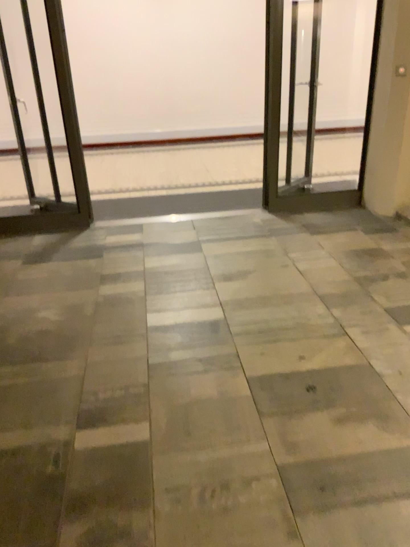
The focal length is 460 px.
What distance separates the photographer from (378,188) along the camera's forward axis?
3.96 meters

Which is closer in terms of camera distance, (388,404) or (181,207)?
(388,404)

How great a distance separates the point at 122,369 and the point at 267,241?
185 centimetres

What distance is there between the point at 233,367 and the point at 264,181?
2.56m

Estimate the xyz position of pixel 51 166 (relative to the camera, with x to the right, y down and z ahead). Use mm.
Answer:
(-1389, -916, 4156)

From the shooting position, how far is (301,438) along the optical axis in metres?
1.81

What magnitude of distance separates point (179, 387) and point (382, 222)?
8.76 ft

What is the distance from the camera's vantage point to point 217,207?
4.50 metres

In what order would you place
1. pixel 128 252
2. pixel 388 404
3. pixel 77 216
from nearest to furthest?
pixel 388 404
pixel 128 252
pixel 77 216

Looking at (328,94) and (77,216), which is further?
(328,94)

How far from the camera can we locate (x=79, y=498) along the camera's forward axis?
5.23 feet

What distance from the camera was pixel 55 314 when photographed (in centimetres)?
277

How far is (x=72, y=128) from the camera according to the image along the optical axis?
153 inches

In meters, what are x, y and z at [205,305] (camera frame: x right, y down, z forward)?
(0.01, 0.23, 2.80)

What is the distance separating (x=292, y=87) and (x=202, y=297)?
2790 millimetres

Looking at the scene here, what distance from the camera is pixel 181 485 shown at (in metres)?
1.62

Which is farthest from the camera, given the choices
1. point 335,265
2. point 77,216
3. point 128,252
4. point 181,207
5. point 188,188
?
point 188,188

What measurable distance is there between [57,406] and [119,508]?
63cm

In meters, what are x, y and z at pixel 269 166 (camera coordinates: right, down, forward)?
(0.62, -0.96, 4.38)

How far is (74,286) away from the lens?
310cm

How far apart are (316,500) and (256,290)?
1528 mm

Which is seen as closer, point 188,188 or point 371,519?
point 371,519

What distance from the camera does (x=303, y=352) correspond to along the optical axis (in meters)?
2.33
